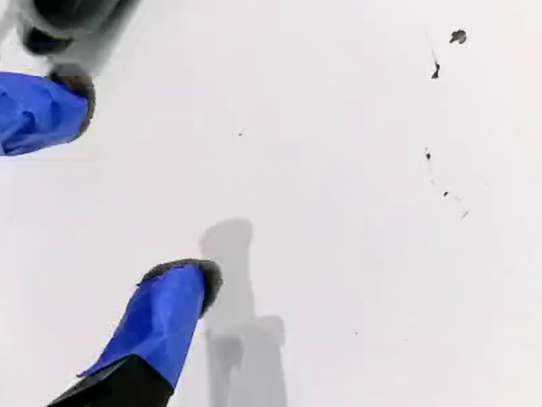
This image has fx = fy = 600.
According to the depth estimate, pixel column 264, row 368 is 5in from the camera.
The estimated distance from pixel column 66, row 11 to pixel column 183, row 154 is 3in.
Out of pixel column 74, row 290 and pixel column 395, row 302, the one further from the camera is pixel column 74, row 290.
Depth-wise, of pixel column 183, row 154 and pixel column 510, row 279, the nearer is pixel column 510, row 279.
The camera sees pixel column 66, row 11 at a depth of 8in.
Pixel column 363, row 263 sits 5in from the camera.
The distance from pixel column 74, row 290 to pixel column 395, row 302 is 5in.
